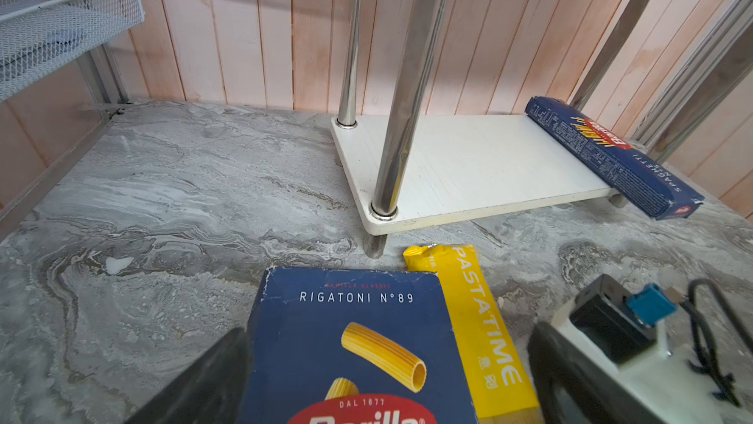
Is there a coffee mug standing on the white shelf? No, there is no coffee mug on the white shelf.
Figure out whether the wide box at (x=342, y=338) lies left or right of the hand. left
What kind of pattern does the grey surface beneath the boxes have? Swirling, marble-like veins
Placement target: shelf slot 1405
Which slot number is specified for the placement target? Slot 1405
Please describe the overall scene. A grey marbled surface holds a dark blue box of rigatoni and a yellow package, with a low white shelf on metal posts behind them. Another dark blue box rests at the right end of the shelf, and a white mesh rack is partly visible at the upper left. Pinkish wooden panelling forms the background, and dark gripper fingers appear blurred in the foreground.
